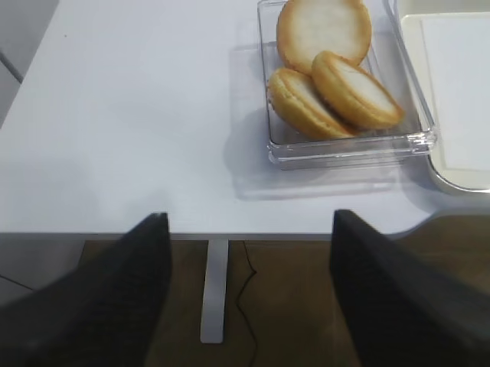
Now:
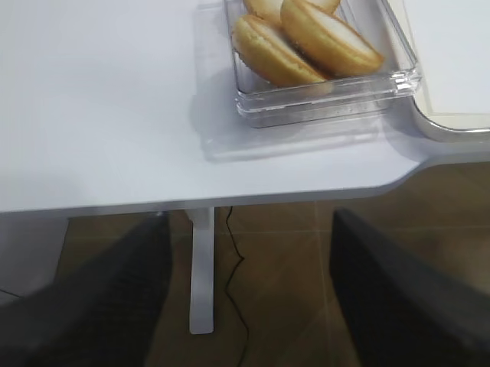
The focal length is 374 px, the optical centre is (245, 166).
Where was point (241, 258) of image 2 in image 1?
[253, 272]
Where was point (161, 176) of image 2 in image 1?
[196, 209]
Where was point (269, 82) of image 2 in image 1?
[298, 133]
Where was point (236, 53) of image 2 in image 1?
[269, 104]
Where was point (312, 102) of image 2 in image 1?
[336, 155]
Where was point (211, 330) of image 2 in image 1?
[221, 340]
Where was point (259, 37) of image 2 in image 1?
[292, 97]
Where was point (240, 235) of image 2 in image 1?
[253, 249]
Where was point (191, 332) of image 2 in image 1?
[202, 341]
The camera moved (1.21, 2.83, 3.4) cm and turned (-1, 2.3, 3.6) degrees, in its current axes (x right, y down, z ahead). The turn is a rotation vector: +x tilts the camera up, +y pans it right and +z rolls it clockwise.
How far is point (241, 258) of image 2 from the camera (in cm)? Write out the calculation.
Same point in image 1: (253, 272)
Lens distortion: small
Without the rotation = (253, 272) rotated by (1, -2.3, -3.6) degrees = (244, 265)
Shift in y = 265 - 258 = 7 px, too small to triangulate
Estimated depth ≈ 116.7 cm
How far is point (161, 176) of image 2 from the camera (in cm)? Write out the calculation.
Same point in image 1: (196, 209)
Lens distortion: small
Without the rotation = (196, 209) rotated by (1, -2.3, -3.6) degrees = (183, 206)
Shift in y = 206 - 176 = 30 px
Pixels from centre = 206 - 166 = 40 px
Depth = (focal length * move down - pixels from centre * move ahead) / shift = (374 * 2.83 - 40 * 3.4) / 30 = (1058.42 - 136) / 30 = 922.42 / 30 = 30.7 cm
